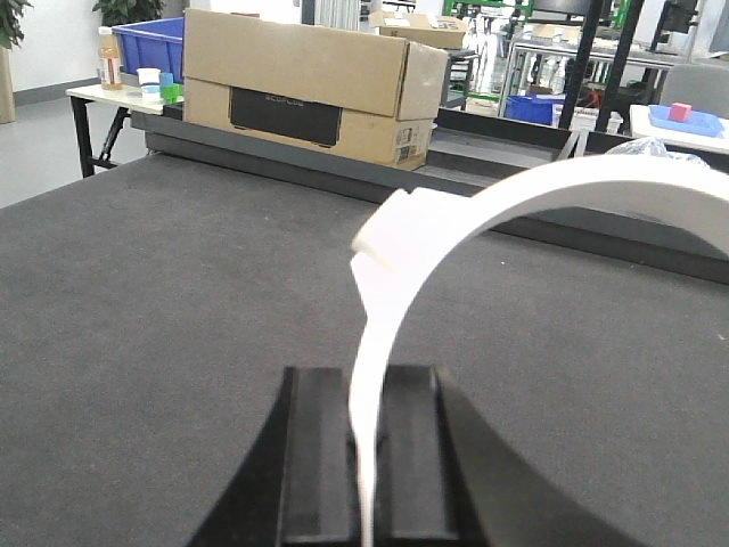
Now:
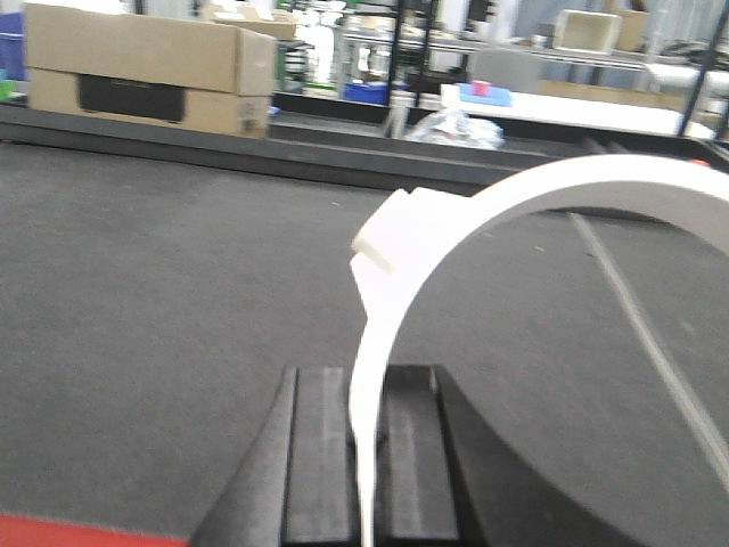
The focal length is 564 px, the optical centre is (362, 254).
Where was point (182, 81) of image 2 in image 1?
[339, 100]
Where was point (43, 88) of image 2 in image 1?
[197, 100]
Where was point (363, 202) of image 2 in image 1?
[538, 263]
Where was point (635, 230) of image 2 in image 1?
out of view
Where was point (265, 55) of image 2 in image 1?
[434, 72]
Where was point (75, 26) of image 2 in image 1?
[235, 36]
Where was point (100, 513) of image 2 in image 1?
out of view
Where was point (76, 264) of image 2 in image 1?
[195, 318]
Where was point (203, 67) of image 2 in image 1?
[363, 86]
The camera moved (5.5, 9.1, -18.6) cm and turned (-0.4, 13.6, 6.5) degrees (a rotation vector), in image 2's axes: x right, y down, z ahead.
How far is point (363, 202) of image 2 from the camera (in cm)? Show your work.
In image 1: (538, 263)
Lens distortion: small
Corrected for the turn = (538, 263) rotated by (0.4, -13.6, -6.5) degrees = (399, 247)
Shift in y = 247 - 202 = 45 px
Pixels from centre = 247 - 254 = -7 px
Depth = (focal length · move down - pixels from centre · move ahead) / shift = (564 · 9.1 - (-7) · (-18.6)) / 45 = (5132.4 - 130.2) / 45 = 5002.2 / 45 = 111.2 cm
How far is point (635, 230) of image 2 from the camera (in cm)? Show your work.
In image 1: out of view, so can't triangulate
Depth ≈ 107.4 cm
